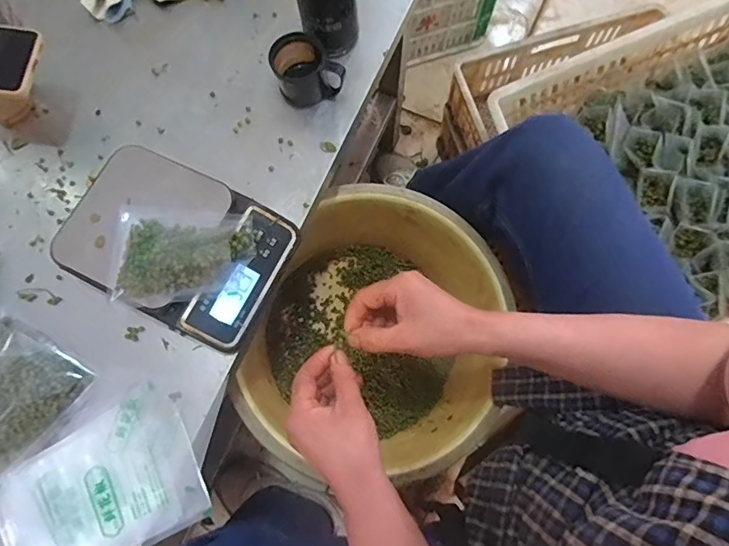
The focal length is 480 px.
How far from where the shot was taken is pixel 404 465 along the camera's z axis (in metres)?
0.582

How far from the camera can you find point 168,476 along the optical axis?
45.7 cm

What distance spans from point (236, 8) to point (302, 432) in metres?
0.546

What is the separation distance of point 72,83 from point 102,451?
44.8 centimetres

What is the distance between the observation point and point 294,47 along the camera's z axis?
545mm

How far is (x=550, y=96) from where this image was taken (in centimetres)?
79.4

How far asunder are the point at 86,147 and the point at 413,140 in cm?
69.2

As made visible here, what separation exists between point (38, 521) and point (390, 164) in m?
0.816

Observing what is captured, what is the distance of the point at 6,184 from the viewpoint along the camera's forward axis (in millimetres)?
572

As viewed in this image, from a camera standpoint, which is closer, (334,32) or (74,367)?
(74,367)

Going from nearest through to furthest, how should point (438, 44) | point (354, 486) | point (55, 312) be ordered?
point (354, 486), point (55, 312), point (438, 44)

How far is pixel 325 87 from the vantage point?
575mm

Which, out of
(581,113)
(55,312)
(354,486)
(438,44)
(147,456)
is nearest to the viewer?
(354,486)

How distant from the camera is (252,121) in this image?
582 millimetres

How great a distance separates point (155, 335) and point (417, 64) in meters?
0.939

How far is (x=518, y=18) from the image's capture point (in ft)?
3.933

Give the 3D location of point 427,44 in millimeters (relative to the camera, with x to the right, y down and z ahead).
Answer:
(147, -533, 1129)

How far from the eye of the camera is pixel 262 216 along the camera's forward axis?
0.511 metres

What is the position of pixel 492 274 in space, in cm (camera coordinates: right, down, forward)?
(16.9, 0.2, 63.9)

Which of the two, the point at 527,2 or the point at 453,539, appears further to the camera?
the point at 527,2

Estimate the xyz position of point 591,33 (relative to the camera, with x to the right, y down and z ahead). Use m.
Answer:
(0.419, -0.443, 0.893)

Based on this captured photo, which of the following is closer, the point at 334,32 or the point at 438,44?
the point at 334,32

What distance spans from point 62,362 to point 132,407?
88 mm
